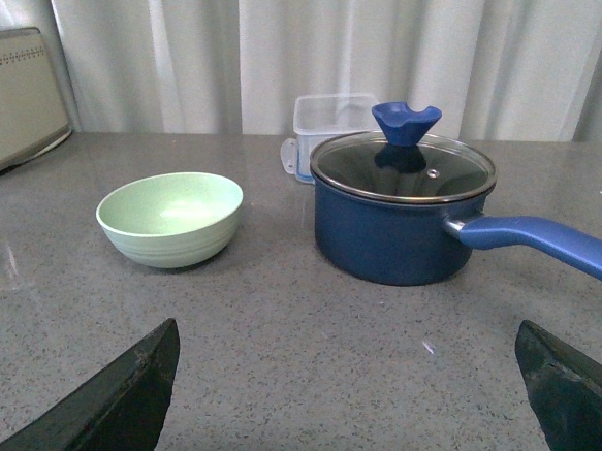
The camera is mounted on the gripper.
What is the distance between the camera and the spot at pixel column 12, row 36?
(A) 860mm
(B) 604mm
(B) 604mm

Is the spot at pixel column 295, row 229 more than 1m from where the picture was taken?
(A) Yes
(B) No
(B) No

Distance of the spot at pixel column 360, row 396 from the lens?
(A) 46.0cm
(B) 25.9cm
(B) 25.9cm

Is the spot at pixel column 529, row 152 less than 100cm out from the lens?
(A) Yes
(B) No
(A) Yes

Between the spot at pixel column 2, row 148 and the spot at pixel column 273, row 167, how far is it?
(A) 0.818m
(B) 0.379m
(B) 0.379m

